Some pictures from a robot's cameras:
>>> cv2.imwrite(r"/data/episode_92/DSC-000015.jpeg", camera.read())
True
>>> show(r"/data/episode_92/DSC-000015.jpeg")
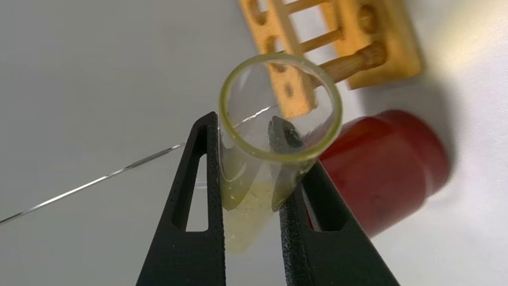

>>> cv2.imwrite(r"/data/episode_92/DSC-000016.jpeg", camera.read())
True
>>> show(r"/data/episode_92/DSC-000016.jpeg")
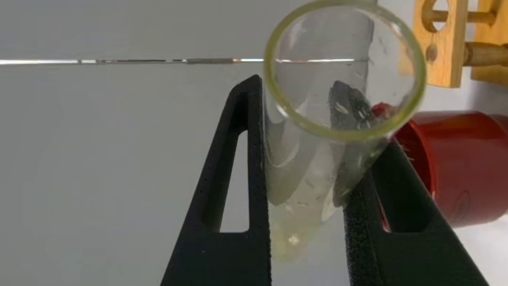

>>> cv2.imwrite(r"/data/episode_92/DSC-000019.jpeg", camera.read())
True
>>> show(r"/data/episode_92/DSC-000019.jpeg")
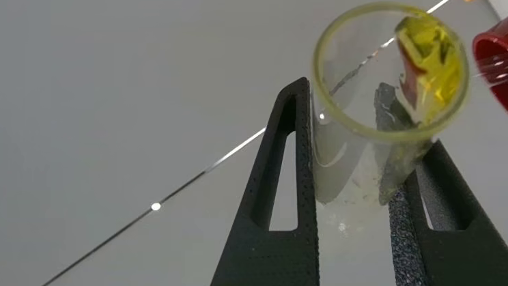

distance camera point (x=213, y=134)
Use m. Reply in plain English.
Looks like 0.467 m.

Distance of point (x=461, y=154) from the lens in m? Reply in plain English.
It's about 0.432 m away.

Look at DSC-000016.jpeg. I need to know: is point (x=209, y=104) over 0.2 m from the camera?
Yep.

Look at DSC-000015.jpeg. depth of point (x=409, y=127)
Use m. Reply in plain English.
0.247 m.

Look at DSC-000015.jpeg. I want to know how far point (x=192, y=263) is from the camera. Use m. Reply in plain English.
Estimated at 0.074 m.

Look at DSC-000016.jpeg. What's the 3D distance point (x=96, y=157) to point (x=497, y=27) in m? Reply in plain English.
Somewhere around 0.354 m.

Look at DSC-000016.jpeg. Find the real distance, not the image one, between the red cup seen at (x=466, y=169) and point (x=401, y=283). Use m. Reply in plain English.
0.223 m

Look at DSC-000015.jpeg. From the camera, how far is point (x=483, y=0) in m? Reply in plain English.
That's 0.188 m.

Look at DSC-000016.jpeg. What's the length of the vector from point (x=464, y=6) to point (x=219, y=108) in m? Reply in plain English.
My estimate is 0.263 m.

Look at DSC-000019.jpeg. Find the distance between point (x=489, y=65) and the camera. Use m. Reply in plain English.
0.267 m.

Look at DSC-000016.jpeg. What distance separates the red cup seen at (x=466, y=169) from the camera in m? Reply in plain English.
I'd estimate 0.270 m.

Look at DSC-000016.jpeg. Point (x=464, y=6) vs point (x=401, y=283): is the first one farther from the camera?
Yep.

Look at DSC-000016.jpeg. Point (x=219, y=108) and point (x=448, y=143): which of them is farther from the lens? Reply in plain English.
Point (x=219, y=108) is farther.

